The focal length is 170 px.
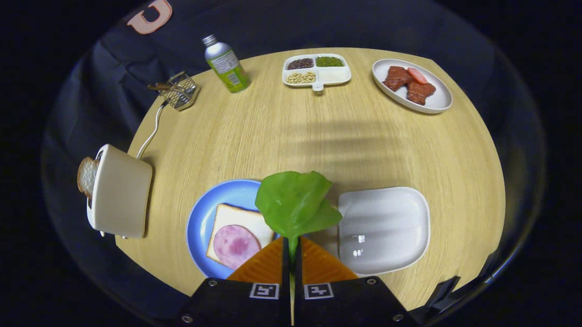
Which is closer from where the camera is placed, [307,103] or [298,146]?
[298,146]

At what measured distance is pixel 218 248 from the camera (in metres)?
0.208

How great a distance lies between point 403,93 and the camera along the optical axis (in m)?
0.289

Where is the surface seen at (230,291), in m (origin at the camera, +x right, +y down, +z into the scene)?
(-0.029, 0.070, 0.056)

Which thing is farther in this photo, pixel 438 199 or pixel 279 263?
pixel 438 199

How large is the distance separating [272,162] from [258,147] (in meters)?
0.046

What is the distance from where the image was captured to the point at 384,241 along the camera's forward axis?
0.617ft

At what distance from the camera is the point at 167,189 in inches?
12.41

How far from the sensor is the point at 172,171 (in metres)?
0.334

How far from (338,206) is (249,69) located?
499 millimetres

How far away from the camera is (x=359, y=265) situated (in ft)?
0.595

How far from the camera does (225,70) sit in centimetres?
31.9

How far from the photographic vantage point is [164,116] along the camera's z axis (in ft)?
1.515

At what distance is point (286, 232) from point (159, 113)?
674 millimetres

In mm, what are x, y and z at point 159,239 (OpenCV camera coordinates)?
(-301, 193, 268)

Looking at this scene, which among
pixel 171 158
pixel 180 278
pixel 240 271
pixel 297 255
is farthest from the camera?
pixel 171 158

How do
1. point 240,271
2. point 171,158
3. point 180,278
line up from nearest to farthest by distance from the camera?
point 240,271
point 180,278
point 171,158

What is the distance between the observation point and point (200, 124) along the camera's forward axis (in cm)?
37.5

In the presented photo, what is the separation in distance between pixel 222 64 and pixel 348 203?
39.9 cm

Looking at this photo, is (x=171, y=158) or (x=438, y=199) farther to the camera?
(x=171, y=158)

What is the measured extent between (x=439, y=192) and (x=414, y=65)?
394 millimetres

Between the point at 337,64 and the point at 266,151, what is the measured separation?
0.320 meters

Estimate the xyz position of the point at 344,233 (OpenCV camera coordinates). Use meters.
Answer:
(0.072, 0.108, 0.206)
